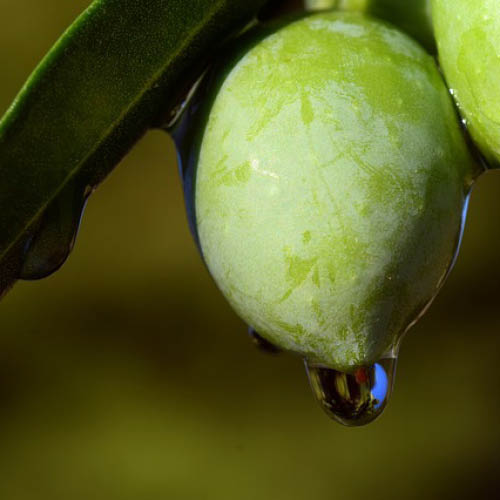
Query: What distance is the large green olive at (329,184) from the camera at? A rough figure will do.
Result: It's roughly 7 cm from the lens.
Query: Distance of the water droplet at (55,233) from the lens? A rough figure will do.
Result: It's 8 cm away.
